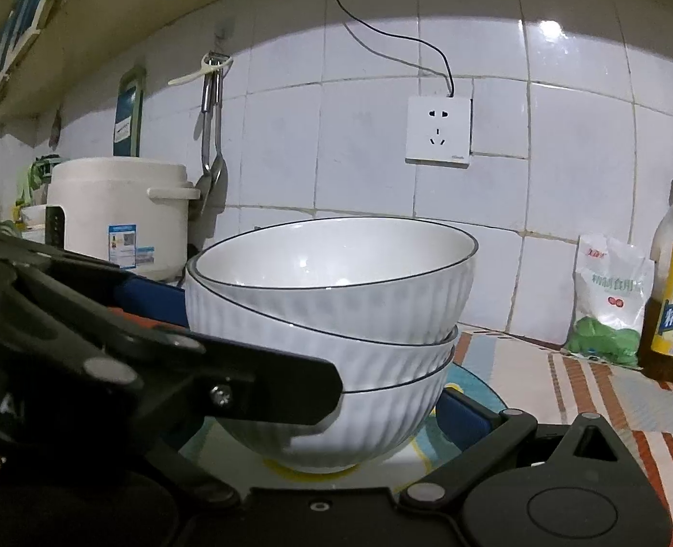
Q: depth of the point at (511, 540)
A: The point at (511, 540) sits about 1.5 inches away.
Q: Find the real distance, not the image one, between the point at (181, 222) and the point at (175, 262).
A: About 2.7 inches apart.
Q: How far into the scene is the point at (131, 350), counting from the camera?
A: Its depth is about 2.2 inches.
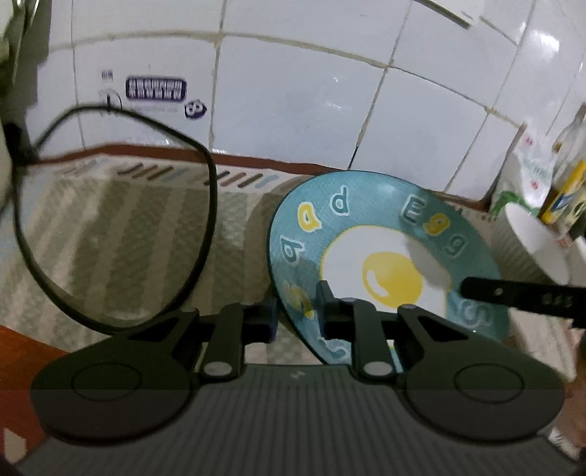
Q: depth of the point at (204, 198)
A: The point at (204, 198) sits about 8.5 inches away.
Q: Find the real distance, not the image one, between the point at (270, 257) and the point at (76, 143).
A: About 10.1 inches apart.
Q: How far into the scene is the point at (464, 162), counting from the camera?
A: Its depth is about 11.8 inches.
